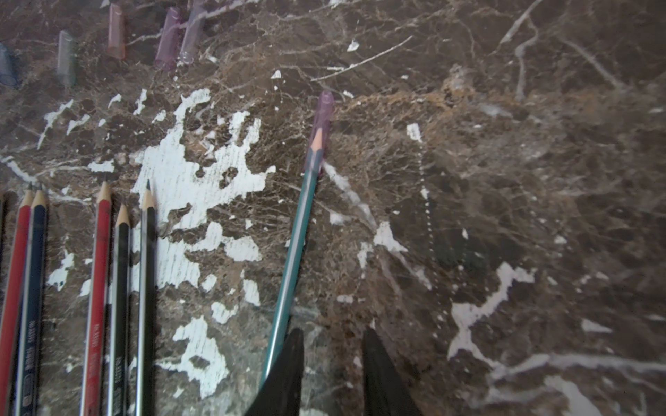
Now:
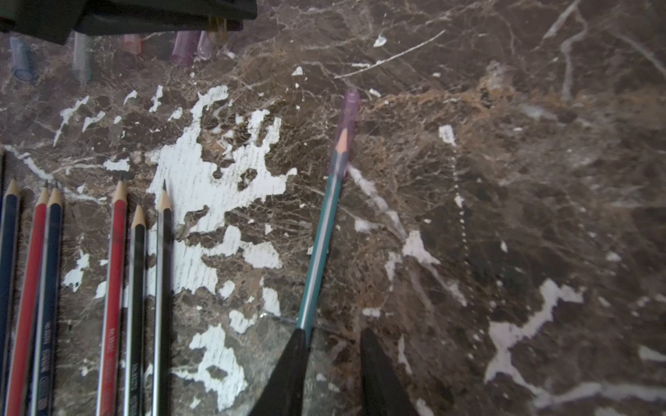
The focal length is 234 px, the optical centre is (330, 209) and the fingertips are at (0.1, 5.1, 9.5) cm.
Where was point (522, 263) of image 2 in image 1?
[481, 249]
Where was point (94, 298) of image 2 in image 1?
[79, 296]
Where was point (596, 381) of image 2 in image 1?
[545, 353]
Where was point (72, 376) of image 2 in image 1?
[56, 373]
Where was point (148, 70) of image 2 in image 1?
[133, 74]
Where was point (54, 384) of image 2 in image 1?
[38, 382]
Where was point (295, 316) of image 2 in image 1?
[273, 306]
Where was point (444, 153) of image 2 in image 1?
[411, 149]
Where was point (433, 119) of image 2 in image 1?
[401, 118]
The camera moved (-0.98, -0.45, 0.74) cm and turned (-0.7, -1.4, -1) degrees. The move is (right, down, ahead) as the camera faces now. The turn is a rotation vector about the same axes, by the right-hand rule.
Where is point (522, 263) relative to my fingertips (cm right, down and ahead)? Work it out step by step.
Same point in image 1: (481, 249)
Lens distortion: small
Without the rotation = (481, 249) rotated by (0.7, 1.4, 1) degrees = (488, 249)
Parallax in x = 488 - 522 = -34 px
Pixels from centre = 488 - 330 = 158 px
Depth = (focal length × move right - pixels from centre × move ahead) / parallax = (234 × (-0.98) - 158 × 0.74) / (-34) = (-229.32 - 116.92) / (-34) = -346.24 / (-34) = 10.2 cm
Right of the camera ≈ 8.4 cm
Down from the camera ≈ 2.2 cm
From the fingertips = (right, down, depth) - fingertips = (8.4, 2.2, 10.2) - (0.1, 5.1, 9.5) = (8.3, -2.9, 0.7) cm
Would closing now pinch that exact spot? no
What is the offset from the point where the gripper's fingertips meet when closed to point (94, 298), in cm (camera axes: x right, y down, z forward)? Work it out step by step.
Same point in image 1: (79, 296)
Lens distortion: small
Without the rotation = (79, 296) rotated by (0.7, 1.4, 1) degrees = (91, 286)
Parallax in y = 286 - 298 = -12 px
Pixels from centre = 286 - 209 = 77 px
Depth = (focal length × move down - pixels from centre × move ahead) / parallax = (234 × (-0.45) - 77 × 0.74) / (-12) = (-105.3 - 56.98) / (-12) = -162.28 / (-12) = 13.5 cm
Right of the camera ≈ -13.7 cm
Down from the camera ≈ 4.8 cm
From the fingertips = (right, down, depth) - fingertips = (-13.7, 4.8, 13.5) - (0.1, 5.1, 9.5) = (-13.8, -0.3, 4.0) cm
Would closing now pinch that exact spot? no
